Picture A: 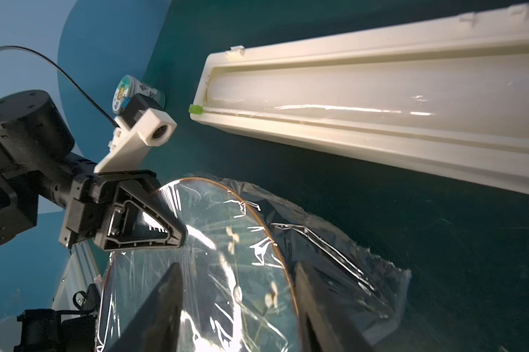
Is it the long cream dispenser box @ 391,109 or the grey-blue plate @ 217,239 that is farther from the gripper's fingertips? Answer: The long cream dispenser box
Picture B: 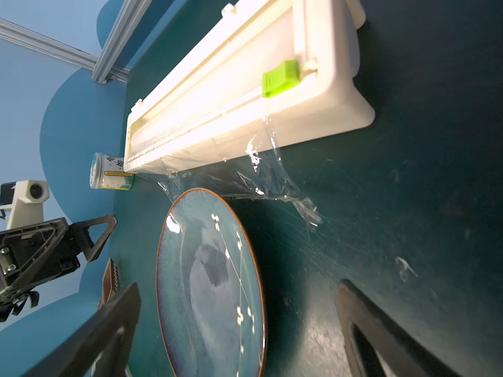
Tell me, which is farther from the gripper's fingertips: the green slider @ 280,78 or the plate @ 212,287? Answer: The plate
